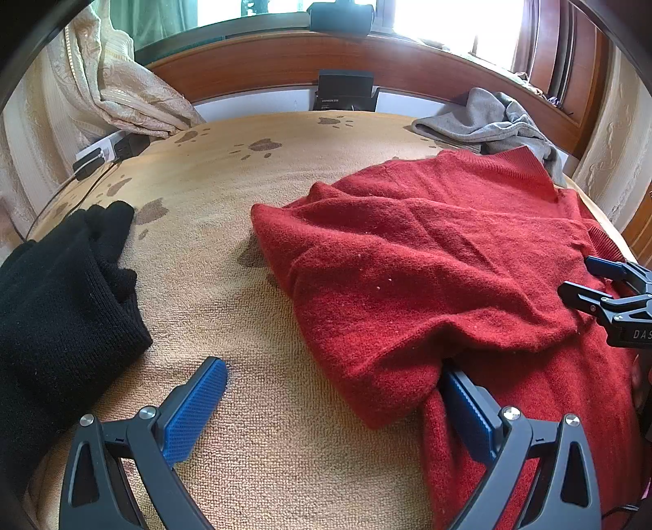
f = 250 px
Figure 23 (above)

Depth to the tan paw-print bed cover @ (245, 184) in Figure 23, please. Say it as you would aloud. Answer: twenty-one centimetres
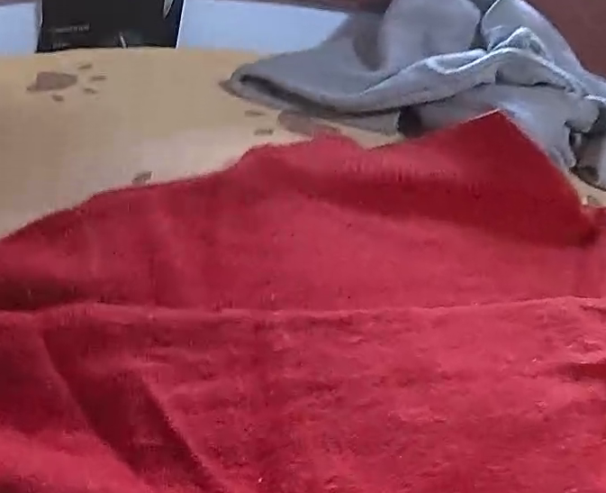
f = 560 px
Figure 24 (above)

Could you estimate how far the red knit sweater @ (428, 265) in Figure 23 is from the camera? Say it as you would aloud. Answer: twelve centimetres
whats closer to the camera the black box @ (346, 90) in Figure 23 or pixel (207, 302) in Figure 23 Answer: pixel (207, 302) in Figure 23
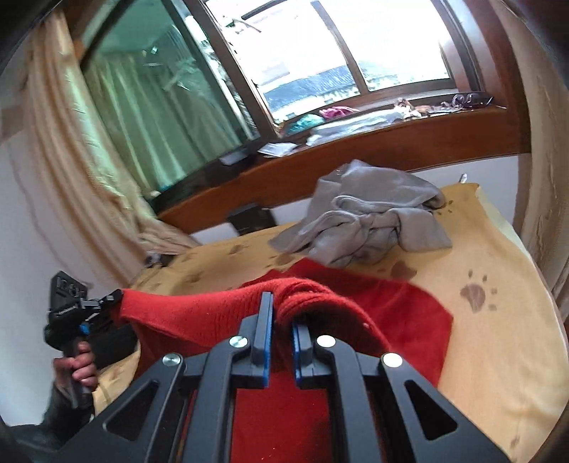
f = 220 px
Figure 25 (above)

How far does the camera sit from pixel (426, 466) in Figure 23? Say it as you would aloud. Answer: eight centimetres
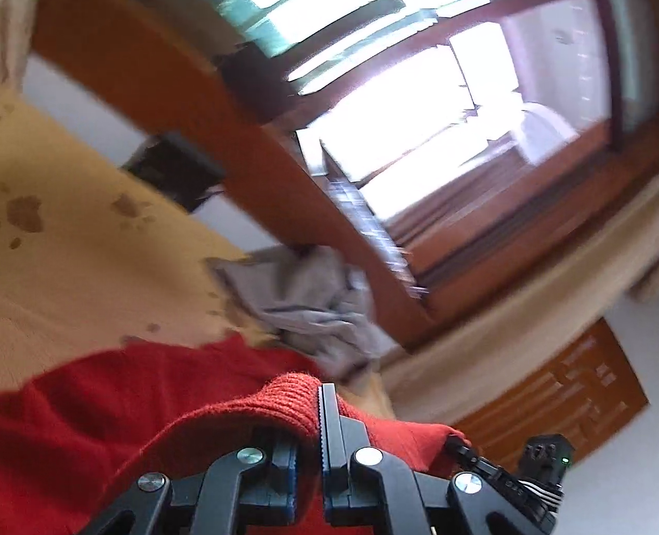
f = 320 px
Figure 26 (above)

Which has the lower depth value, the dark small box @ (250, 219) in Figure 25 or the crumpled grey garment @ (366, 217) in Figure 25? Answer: the crumpled grey garment
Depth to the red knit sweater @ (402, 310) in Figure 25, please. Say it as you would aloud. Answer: twenty-three centimetres
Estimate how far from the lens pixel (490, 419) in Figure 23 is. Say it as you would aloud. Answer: six centimetres
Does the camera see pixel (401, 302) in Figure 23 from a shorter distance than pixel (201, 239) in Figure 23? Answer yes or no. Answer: yes
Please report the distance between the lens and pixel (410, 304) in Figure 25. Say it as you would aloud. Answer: twenty-three centimetres
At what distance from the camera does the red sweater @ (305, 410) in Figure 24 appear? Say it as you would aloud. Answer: seventeen centimetres
